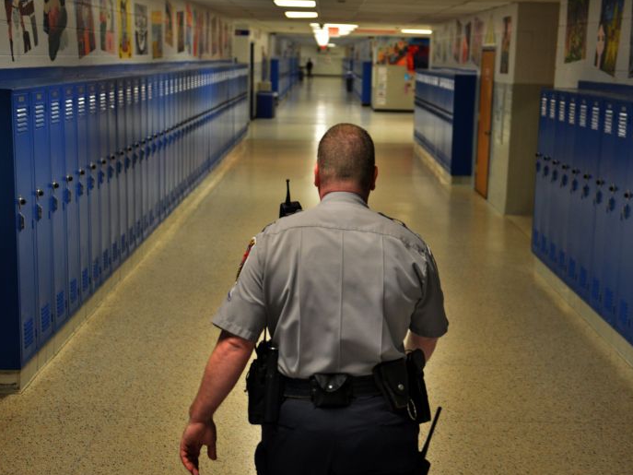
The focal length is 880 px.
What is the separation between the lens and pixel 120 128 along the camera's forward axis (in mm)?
6868

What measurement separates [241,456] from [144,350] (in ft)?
5.41

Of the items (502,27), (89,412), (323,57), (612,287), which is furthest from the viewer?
(323,57)

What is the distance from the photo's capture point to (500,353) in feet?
18.1

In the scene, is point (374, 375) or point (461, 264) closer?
point (374, 375)

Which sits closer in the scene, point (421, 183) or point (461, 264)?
point (461, 264)

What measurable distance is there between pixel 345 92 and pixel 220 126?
94.5 feet

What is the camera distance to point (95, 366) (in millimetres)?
5142

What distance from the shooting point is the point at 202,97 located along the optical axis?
12.0 meters

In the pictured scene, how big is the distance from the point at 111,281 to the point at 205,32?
9.12 metres

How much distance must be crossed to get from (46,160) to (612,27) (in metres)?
4.50

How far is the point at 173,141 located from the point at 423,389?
776 centimetres

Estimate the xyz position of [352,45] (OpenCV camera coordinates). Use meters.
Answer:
(2.01, -10.73, 49.40)

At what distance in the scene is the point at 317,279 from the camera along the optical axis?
215 centimetres

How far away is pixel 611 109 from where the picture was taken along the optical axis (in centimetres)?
574

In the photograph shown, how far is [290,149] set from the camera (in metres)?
17.0

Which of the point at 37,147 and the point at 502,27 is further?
the point at 502,27

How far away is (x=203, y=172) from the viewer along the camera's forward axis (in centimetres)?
1232

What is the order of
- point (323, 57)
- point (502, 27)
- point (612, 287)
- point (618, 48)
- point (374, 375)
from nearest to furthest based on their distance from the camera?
1. point (374, 375)
2. point (612, 287)
3. point (618, 48)
4. point (502, 27)
5. point (323, 57)

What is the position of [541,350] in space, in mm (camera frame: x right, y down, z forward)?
(1431, 722, 5573)

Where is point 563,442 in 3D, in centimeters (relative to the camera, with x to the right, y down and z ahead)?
(119, 98, 420)

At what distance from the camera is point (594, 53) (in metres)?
7.38

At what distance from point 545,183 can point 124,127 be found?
3499 millimetres
